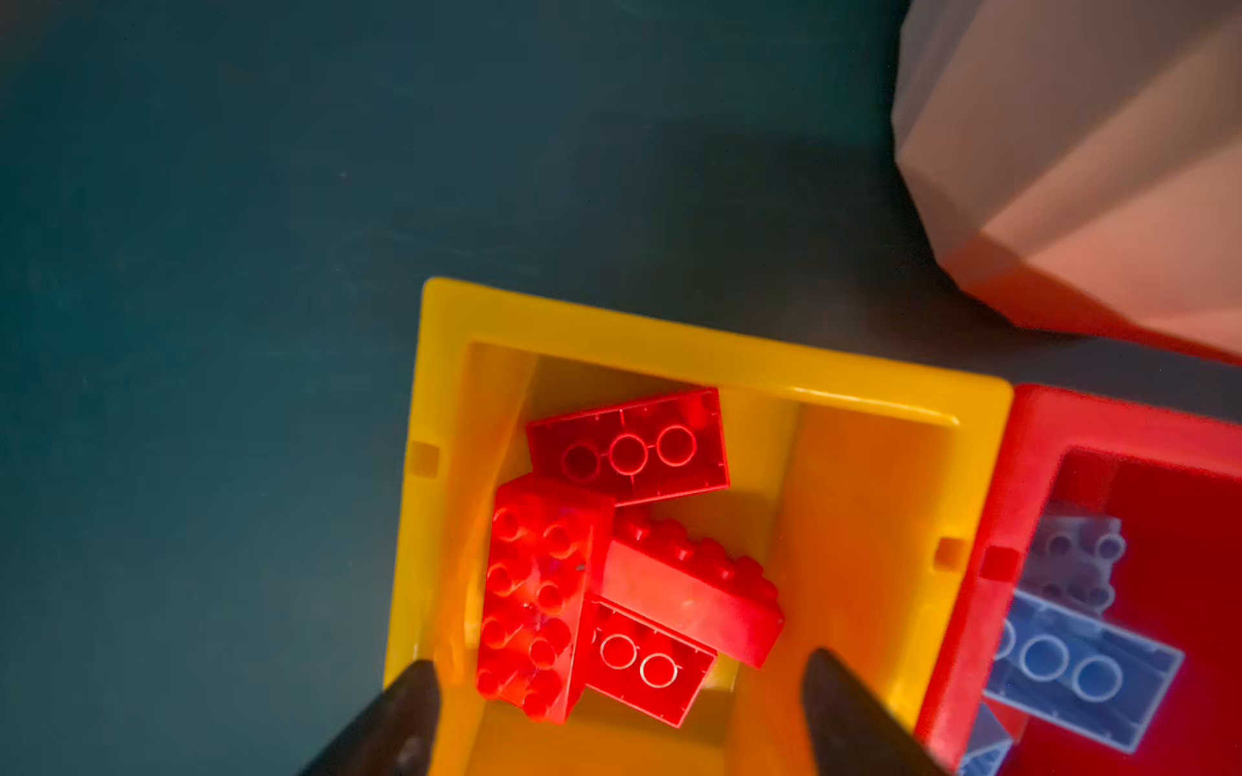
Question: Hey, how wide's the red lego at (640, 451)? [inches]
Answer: Best guess: 1.2 inches.

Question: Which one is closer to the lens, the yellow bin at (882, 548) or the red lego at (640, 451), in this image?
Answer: Pretty sure it's the yellow bin.

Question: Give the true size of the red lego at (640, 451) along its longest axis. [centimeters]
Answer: Somewhere around 6.4 centimeters.

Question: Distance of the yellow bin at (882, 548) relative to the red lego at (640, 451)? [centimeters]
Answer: Roughly 7.1 centimeters in a straight line.

